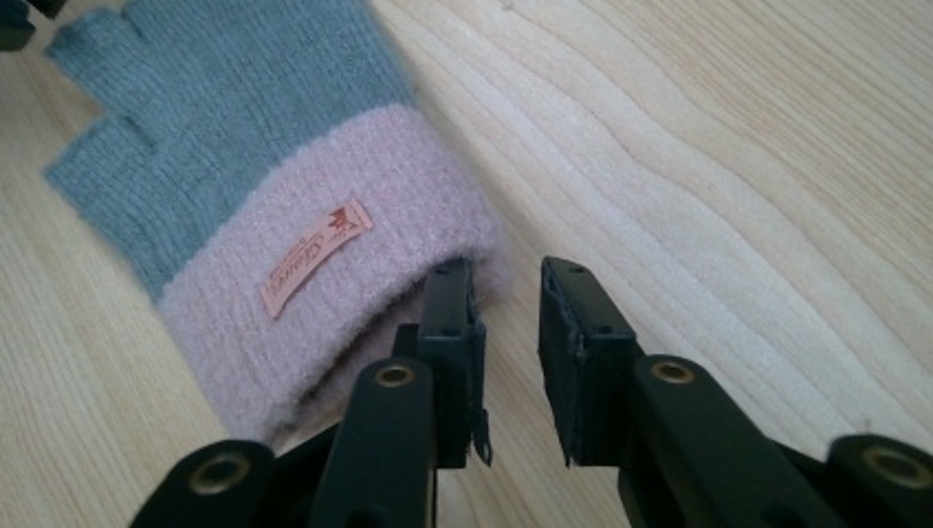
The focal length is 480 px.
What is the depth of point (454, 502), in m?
0.131
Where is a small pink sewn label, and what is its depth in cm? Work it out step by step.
Location: (344, 225)
Edges: (265, 299), (362, 207)
Span in pixels = sqrt((362 - 265)**2 + (299 - 207)**2) = 134 px
True span ~ 3.1 cm
Depth = focal length * true span / span in pixels = 480 * 3.1 / 134 = 11.1 cm
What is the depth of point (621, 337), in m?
0.072
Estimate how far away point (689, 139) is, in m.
0.149
